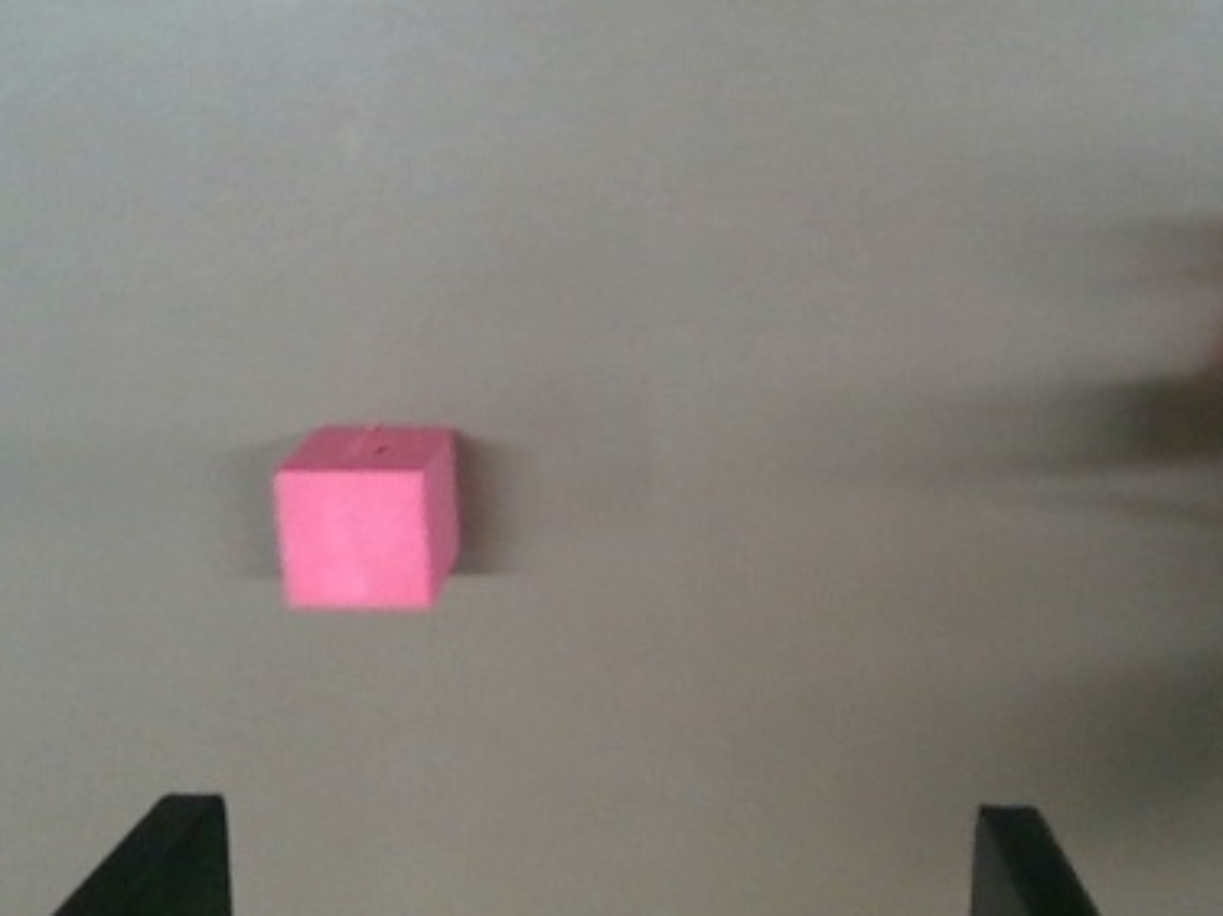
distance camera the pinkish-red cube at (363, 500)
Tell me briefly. The depth of the pinkish-red cube at (363, 500) is 50.5 centimeters.
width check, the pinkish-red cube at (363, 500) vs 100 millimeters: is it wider No.
